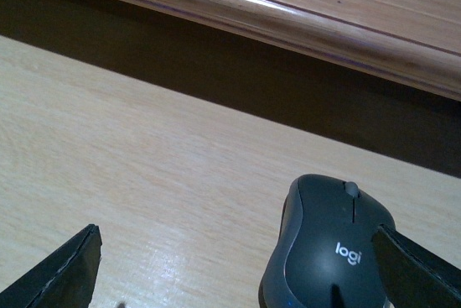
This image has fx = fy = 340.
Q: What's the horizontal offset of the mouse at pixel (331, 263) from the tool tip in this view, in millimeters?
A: Maybe 46 millimeters right.
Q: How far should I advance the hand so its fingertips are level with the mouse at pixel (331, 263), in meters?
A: The mouse at pixel (331, 263): 0.027 meters.
